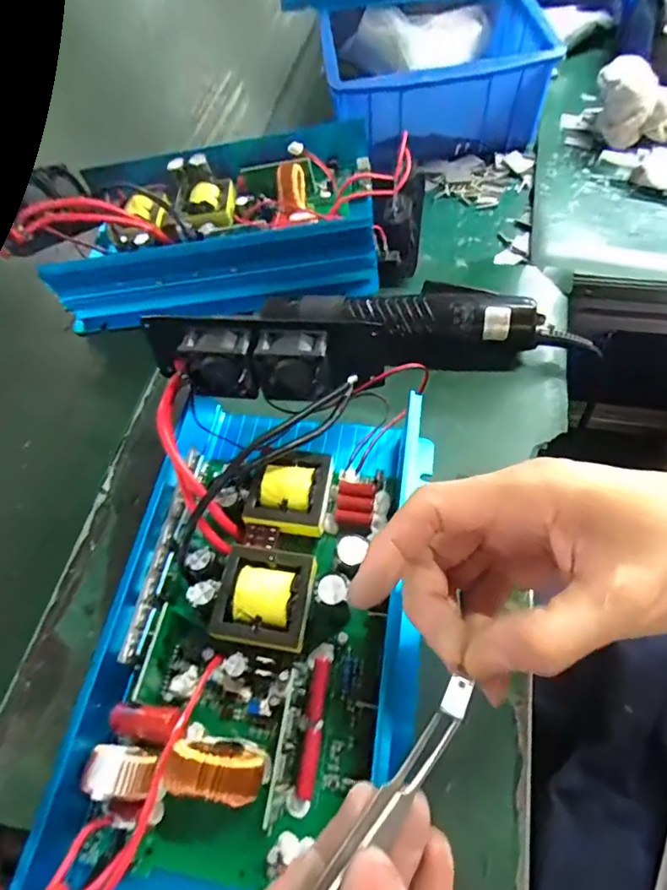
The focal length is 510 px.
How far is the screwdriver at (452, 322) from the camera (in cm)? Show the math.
Edge pixels: (262, 307), (596, 346)
Actual size parallel to the image plane ≈ 24.3 cm
Size in pixels = √((596 - 262)² + (346 - 307)²) = 336 px
Distance from the camera = focal length · actual size / size in pixels = 510 · 24.3 / 336 = 36.9 cm
